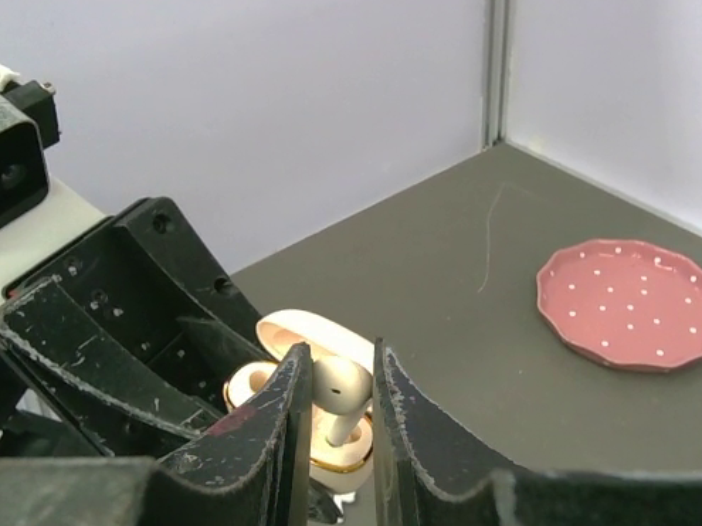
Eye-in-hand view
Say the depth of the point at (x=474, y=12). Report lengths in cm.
81.4 cm

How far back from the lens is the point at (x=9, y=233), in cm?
19.2 cm

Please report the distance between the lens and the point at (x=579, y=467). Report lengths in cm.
47.4 cm

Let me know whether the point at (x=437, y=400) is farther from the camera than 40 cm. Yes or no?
Yes

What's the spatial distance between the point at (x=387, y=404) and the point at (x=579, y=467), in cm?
44.6 cm

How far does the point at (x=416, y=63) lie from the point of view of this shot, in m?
0.800 m

